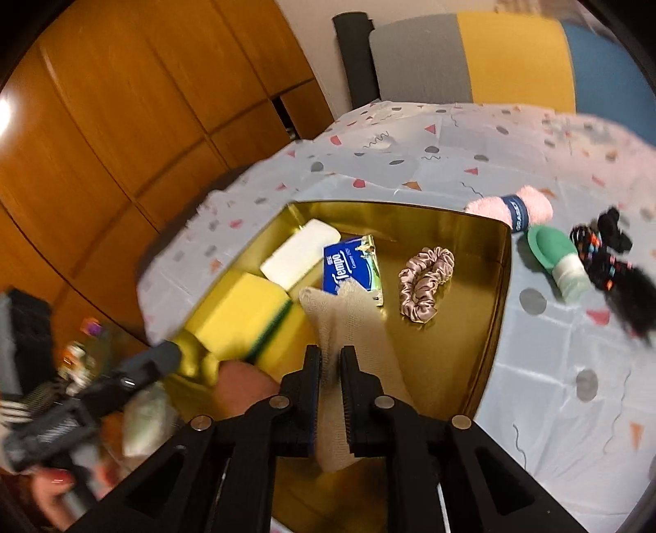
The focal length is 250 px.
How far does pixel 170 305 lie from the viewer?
39.5cm

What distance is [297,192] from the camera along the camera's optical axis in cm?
45.0

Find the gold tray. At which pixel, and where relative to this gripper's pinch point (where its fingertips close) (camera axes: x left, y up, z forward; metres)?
(484, 328), offset (-0.132, 0.001, 0.052)

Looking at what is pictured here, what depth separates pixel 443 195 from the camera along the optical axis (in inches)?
11.87

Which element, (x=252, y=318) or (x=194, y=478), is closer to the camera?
(x=194, y=478)

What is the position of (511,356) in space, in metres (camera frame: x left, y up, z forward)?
(-0.151, -0.058, 0.159)

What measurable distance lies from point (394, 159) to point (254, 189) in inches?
12.58

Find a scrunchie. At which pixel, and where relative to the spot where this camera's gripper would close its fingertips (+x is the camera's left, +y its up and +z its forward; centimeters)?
[426, 282], offset (-8.4, 3.9, 7.3)

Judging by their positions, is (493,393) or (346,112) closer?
(493,393)

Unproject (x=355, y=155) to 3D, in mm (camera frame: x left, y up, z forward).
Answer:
(-59, 264, 460)

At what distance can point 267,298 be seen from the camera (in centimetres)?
25.6

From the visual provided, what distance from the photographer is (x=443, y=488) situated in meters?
0.053

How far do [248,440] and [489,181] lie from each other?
0.405m

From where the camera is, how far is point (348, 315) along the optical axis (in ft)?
0.449

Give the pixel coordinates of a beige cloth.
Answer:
(349, 323)

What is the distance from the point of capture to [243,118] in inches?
35.18

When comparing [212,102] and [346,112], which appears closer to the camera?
[212,102]

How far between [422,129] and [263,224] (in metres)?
0.393

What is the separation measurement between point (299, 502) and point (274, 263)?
0.259m

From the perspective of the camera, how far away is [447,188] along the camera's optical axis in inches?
12.21
